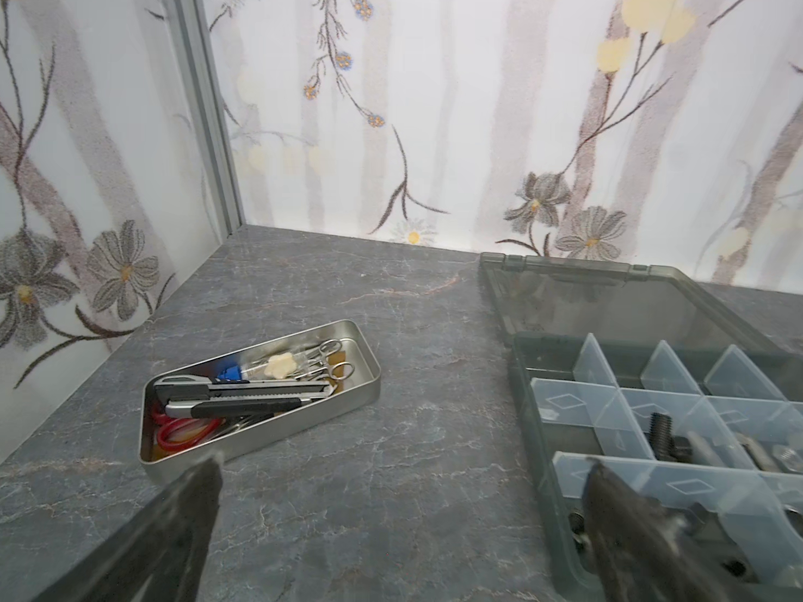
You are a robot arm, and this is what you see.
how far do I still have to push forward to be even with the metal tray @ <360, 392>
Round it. 19 cm
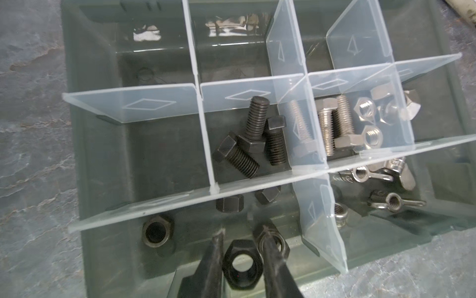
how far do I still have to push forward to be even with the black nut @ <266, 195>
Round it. 4 cm
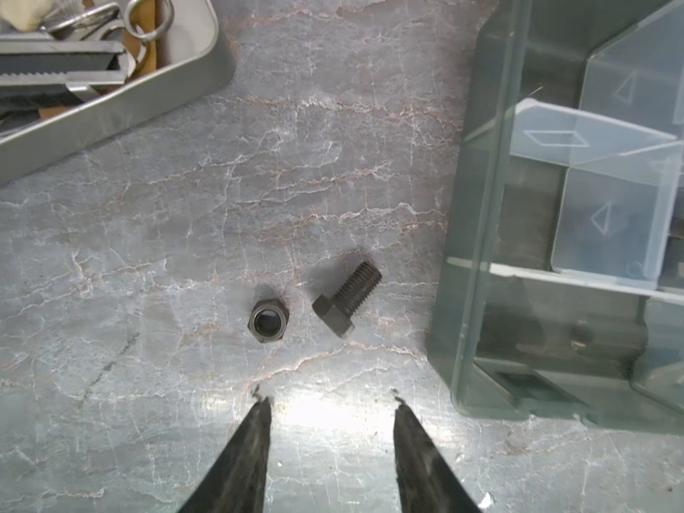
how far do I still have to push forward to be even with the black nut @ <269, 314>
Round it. 7 cm
